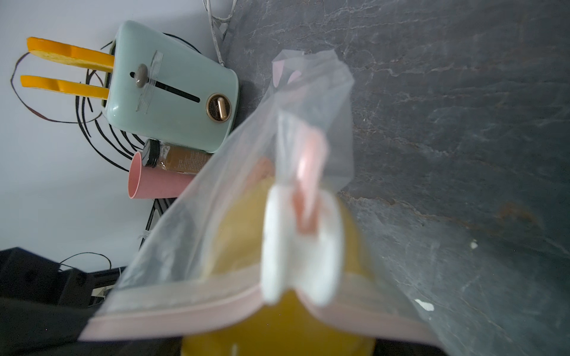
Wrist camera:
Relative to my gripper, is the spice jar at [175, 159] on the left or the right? Left.
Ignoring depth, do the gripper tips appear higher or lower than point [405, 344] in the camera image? Higher.
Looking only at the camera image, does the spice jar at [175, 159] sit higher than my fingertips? Yes.
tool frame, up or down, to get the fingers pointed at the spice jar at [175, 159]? Down.
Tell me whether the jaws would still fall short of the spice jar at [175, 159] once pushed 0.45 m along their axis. No.
